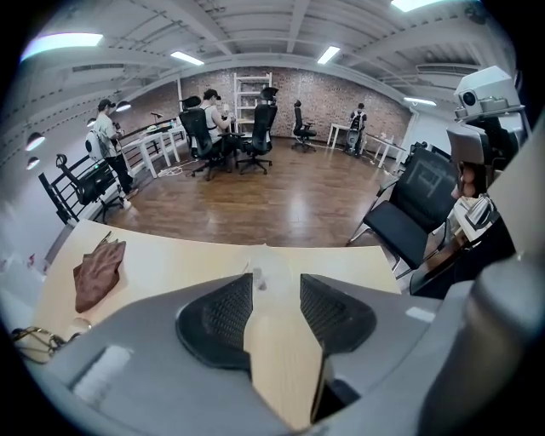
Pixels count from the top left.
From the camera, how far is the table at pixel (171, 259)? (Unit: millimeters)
180 millimeters.
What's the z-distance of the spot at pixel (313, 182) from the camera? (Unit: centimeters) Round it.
194 centimeters.
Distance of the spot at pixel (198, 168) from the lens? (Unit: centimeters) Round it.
198 centimeters.
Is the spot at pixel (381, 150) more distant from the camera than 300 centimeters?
Yes.
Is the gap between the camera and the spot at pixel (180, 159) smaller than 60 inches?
No.
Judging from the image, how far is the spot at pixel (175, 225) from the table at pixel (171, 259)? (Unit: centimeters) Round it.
130 centimeters.
